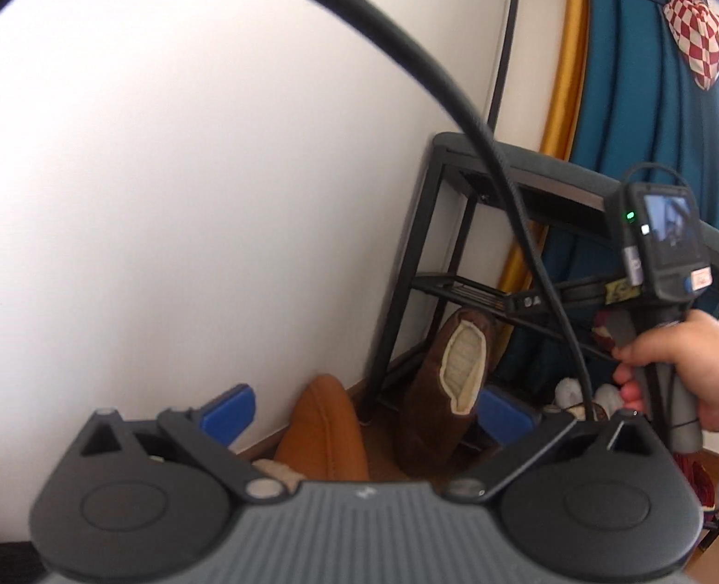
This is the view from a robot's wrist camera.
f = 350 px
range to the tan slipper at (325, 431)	30.4 cm
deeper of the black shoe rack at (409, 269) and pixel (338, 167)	the black shoe rack at (409, 269)
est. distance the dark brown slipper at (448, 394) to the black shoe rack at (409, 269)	18.8 cm
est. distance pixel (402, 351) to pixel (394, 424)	17.4 cm
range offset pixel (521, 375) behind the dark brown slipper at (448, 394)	29.1 cm
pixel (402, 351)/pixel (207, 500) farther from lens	pixel (402, 351)
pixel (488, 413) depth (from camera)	12.1 cm
